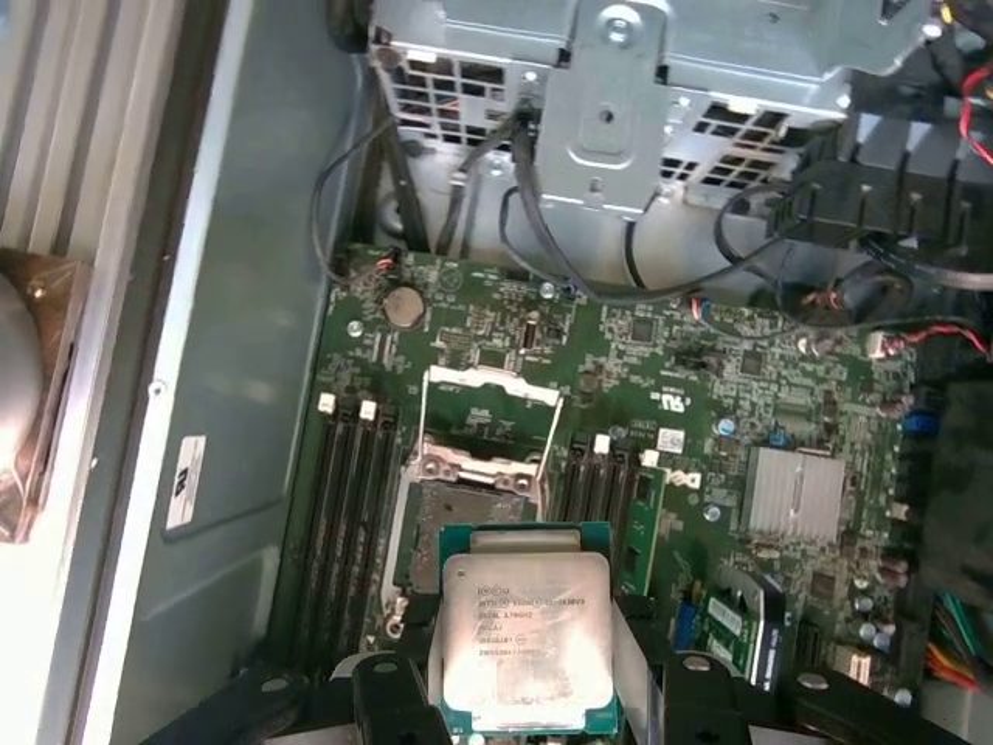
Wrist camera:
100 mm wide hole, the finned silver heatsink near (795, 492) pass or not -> yes
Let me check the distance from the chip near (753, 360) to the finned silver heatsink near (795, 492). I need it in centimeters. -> ~6.9 cm
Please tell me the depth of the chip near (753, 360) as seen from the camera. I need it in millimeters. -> ~315 mm
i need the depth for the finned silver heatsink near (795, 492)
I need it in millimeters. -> ~302 mm
